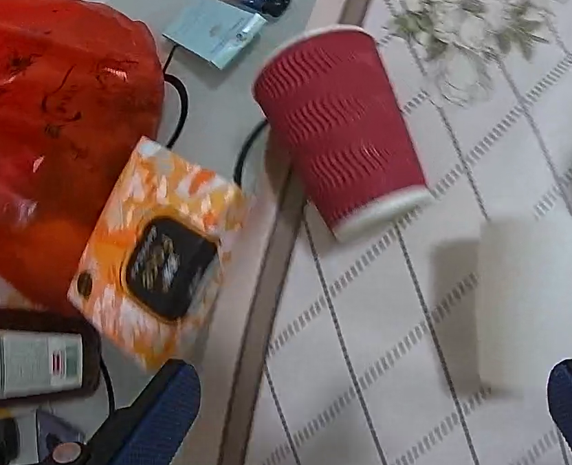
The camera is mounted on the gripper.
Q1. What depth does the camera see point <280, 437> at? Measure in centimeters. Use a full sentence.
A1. Point <280, 437> has a depth from the camera of 28.5 centimeters.

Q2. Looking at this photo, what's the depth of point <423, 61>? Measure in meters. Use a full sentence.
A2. The depth of point <423, 61> is 0.300 meters.

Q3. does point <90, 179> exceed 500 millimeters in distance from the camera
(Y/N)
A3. N.

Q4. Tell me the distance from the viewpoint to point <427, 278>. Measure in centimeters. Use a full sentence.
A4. Seen from the camera, point <427, 278> lies at a depth of 26.6 centimeters.

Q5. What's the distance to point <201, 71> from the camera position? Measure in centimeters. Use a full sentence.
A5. From the lens, point <201, 71> is about 38.3 centimeters away.

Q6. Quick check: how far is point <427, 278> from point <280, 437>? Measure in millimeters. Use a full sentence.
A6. In the real scene, point <427, 278> and point <280, 437> are separated by 158 millimeters, point to point.

